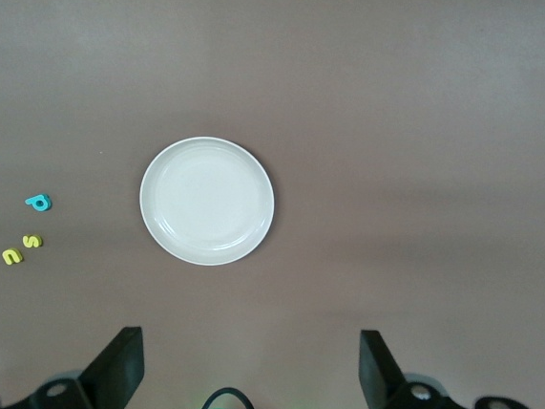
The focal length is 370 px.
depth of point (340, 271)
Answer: 604 mm
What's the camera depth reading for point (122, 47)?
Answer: 516 mm
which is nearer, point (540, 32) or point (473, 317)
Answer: Point (540, 32)
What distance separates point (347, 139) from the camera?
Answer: 546 mm
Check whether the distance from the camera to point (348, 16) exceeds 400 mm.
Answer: Yes
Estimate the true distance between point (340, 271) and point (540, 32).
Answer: 448 mm
